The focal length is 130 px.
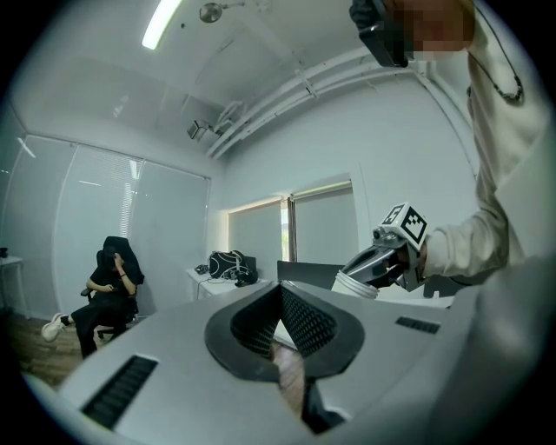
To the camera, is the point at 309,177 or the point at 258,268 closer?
the point at 309,177

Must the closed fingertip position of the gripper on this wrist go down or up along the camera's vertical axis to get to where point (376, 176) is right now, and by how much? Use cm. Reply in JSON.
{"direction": "up", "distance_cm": 41.0}

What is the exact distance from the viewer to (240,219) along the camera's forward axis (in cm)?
211.7

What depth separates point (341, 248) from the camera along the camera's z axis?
116.2cm

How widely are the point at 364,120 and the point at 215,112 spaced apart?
2774 mm

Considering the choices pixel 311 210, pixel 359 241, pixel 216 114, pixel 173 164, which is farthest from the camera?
pixel 216 114

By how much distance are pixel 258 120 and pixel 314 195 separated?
49.69 inches

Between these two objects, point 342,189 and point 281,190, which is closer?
point 342,189

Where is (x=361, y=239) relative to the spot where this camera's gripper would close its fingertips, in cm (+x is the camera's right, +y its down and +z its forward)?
(60.9, 9.4, 78.6)

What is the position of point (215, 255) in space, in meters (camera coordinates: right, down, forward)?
(-0.794, 0.434, 1.452)

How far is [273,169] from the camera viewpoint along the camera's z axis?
1613 millimetres

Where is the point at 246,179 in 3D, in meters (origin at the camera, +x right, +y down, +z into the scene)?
(-0.536, -0.634, 1.945)

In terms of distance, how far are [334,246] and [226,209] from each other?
187.6 cm

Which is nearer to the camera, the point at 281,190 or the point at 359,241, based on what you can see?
the point at 359,241

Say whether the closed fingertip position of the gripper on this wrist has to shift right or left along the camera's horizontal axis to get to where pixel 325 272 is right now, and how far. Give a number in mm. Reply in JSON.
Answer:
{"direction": "right", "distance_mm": 349}

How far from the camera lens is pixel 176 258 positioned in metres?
1.628

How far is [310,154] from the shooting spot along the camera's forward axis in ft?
4.262

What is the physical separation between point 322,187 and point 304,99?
1.064m

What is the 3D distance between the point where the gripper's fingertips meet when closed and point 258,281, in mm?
1439

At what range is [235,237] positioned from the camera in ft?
7.001

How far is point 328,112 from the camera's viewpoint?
120.6 centimetres

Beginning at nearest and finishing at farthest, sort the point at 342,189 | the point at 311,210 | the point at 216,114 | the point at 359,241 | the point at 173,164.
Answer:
the point at 359,241 < the point at 342,189 < the point at 311,210 < the point at 173,164 < the point at 216,114

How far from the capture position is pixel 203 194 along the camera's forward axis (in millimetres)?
2099

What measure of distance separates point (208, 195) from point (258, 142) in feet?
4.114

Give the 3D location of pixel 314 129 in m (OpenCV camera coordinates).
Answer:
(0.391, -1.035, 1.299)

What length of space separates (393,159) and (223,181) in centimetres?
260.8

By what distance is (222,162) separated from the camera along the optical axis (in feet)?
7.929
